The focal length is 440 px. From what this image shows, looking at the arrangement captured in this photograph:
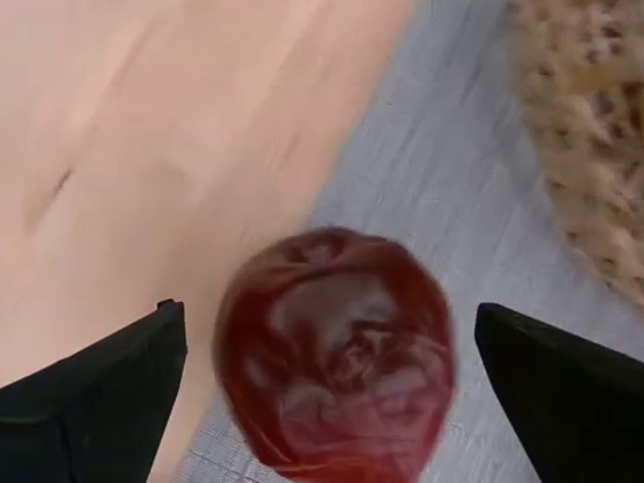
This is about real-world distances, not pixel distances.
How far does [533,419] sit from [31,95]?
18.5cm

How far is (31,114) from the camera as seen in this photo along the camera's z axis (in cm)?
15.3

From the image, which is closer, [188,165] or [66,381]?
[66,381]

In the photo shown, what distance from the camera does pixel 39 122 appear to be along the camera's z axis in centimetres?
15.4

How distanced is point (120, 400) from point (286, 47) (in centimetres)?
15.7

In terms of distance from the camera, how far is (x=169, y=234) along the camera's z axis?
0.168 metres

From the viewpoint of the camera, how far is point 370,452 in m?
0.110

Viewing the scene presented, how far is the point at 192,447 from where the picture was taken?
170 mm

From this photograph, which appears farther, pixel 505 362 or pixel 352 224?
pixel 352 224

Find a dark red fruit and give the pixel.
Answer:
(333, 352)

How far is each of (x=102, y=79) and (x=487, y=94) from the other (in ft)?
0.563

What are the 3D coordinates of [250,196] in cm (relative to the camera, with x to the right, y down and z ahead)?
(-3.0, -1.9, 17.8)

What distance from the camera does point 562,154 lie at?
168 mm

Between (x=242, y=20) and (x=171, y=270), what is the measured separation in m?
0.106

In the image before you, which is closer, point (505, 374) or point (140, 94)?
point (505, 374)

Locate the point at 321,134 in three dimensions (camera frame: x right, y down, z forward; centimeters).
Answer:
(-0.1, -4.6, 18.8)

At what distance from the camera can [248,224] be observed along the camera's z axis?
0.583 ft

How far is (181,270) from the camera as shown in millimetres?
169
